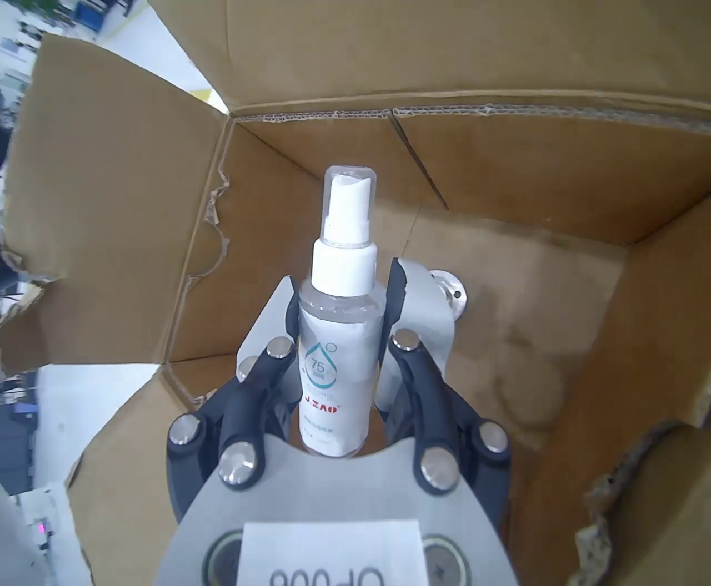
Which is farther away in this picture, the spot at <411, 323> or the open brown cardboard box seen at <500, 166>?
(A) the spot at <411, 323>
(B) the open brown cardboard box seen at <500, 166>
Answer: B
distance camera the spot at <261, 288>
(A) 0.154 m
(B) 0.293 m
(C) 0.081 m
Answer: B
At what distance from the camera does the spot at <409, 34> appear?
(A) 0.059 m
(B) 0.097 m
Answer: B
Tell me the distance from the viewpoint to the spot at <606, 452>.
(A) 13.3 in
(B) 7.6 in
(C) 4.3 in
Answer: C
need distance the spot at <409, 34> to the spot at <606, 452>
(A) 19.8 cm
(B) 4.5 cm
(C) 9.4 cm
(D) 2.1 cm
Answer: A
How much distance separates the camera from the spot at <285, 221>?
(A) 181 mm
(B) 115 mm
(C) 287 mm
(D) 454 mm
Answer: C
